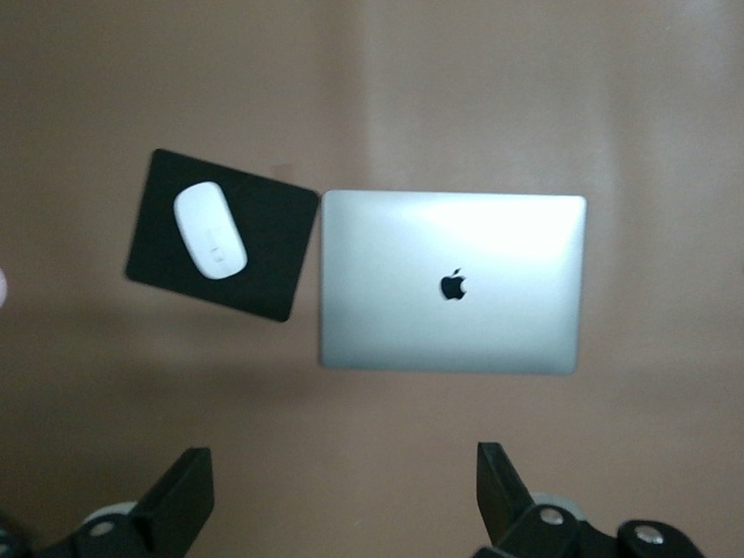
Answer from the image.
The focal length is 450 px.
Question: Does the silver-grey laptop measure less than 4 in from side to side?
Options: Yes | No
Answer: No

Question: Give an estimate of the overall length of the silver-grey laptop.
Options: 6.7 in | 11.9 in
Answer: 11.9 in

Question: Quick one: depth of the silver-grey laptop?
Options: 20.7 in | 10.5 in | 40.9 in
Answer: 20.7 in

